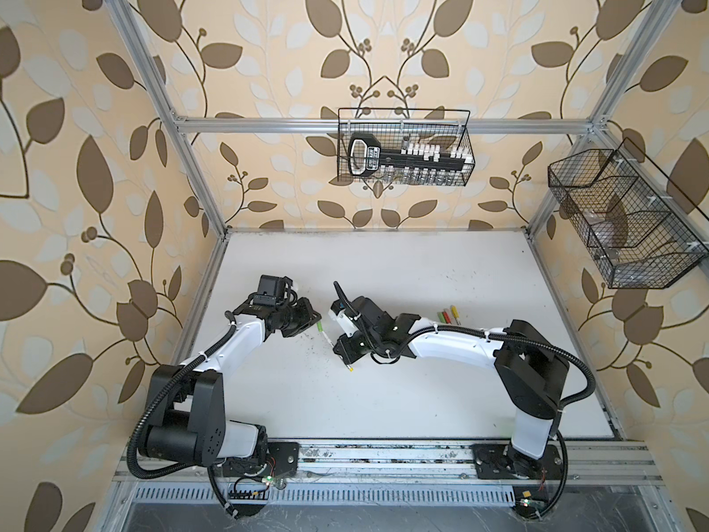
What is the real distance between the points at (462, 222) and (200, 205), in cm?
96.6
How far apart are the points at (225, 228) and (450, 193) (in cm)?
86.4
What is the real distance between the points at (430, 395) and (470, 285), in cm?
40.2
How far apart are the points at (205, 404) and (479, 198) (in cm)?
105.0
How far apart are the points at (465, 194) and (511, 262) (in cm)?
28.6
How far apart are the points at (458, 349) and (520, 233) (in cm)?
85.6
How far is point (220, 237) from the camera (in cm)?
128.9
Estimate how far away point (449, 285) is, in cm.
109.6
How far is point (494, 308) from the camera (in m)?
1.008
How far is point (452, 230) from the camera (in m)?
1.266
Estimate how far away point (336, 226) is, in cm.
126.1
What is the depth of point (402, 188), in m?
1.144
